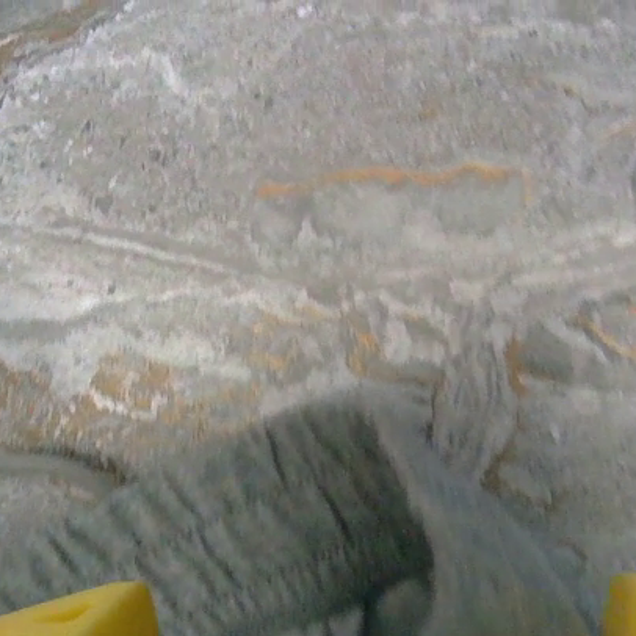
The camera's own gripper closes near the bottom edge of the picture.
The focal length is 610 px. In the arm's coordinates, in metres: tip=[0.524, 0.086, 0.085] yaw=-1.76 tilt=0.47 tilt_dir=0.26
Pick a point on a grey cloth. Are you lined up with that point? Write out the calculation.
Grey cloth: pixel (265, 533)
Spot straight below the gripper: (433, 511)
Error right in the image ≈ -0.041 m
Error up in the image ≈ -0.005 m
Image right, in the arm's axes = (cos(yaw), sin(yaw)) = (cos(-1.76), sin(-1.76)) = (-0.188, -0.982)
Image up, in the arm's axes = (-sin(yaw), cos(yaw)) = (0.982, -0.188)
Move = error right × image right + error up × image up = -0.041 × (-0.188, -0.982) + (-0.005) × (0.982, -0.188) = (0.003, 0.041) m
Target = tip + move = (0.524, 0.086) + (0.003, 0.041) = (0.527, 0.127) m
Distance to move = √(0.003² + 0.041²) = 0.041 m
Lined up (within 0.02 m)? 0.041 ≥ 0.02, so no
